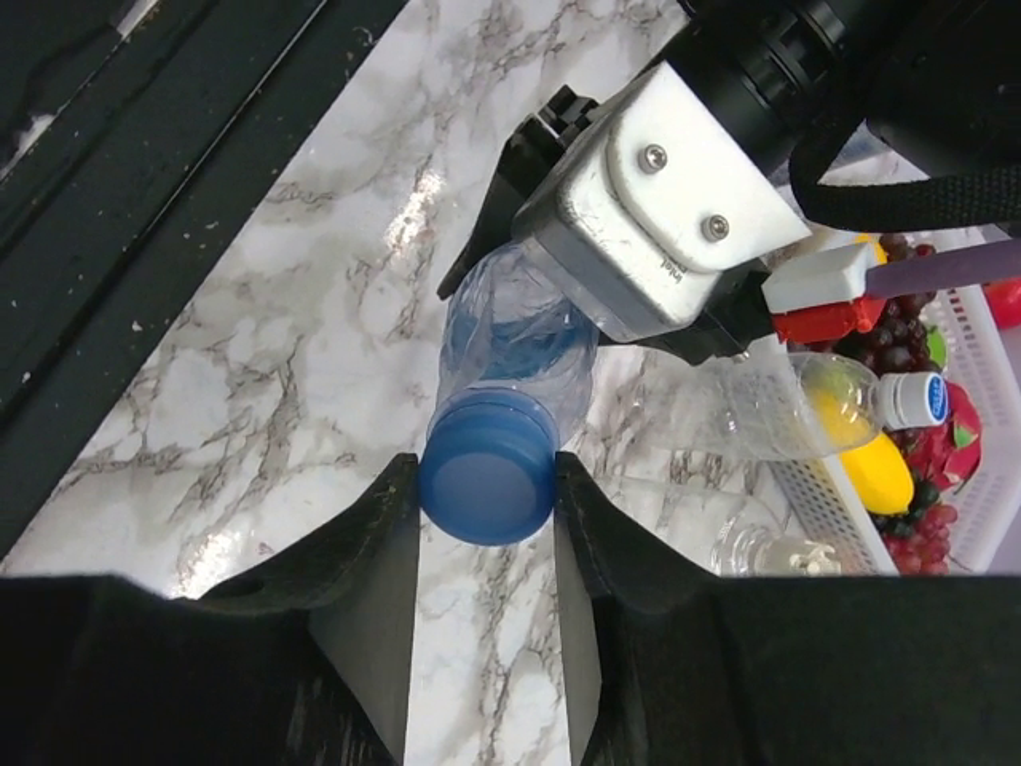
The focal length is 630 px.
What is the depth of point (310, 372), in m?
0.379
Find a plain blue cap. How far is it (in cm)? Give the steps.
Pixel: (487, 474)
Edge pixels: (483, 545), (492, 390)
Apparent size = sqrt((492 - 483)**2 + (545 - 390)**2) = 155 px
Real size ~ 3.6 cm
Depth = focal length * real size / apparent size = 630 * 3.6 / 155 = 14.6 cm
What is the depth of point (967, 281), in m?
0.114
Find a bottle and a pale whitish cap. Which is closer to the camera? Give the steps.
Bottle: pixel (803, 406), depth ~ 37.7 cm
Pale whitish cap: pixel (913, 399), depth ~ 33.7 cm
Compare the depths: 33.7 < 37.7
Closer to the camera: pale whitish cap
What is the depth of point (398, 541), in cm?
11.1
